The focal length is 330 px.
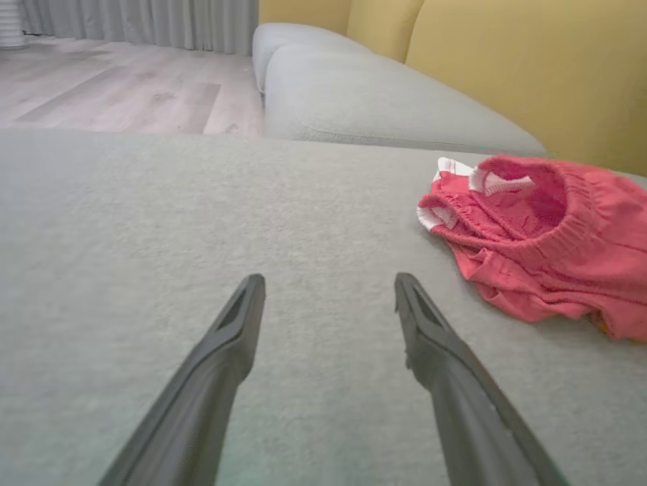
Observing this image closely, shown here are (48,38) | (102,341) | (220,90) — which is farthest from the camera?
(48,38)

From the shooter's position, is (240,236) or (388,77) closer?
(240,236)

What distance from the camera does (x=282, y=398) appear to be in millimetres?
131

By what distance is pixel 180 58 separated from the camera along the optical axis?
2685mm

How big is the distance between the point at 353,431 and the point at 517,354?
9.5cm

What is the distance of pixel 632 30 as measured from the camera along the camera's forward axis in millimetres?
578

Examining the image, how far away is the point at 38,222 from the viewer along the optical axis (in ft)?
0.644

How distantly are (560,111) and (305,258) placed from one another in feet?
2.650

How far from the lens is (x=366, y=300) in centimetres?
17.6

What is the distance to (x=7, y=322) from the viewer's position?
0.141 meters

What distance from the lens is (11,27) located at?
2.233m

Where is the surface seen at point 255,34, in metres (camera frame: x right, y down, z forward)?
(-0.454, -1.398, 2.243)

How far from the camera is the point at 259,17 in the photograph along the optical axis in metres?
2.495

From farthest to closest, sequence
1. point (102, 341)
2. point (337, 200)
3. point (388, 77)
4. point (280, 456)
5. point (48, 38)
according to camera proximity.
point (48, 38), point (388, 77), point (337, 200), point (102, 341), point (280, 456)

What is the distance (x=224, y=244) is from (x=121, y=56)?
10.040 feet

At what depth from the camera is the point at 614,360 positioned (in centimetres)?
16.7

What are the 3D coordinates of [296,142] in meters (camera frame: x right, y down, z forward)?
(-0.029, -0.110, 0.367)

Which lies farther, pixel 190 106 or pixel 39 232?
pixel 190 106

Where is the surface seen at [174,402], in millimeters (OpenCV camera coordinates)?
(-28, 30, 61)

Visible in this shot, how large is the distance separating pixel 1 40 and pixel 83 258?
3.247 metres

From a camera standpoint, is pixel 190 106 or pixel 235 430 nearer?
pixel 235 430

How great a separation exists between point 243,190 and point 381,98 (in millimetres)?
523

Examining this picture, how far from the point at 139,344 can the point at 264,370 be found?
0.055 m
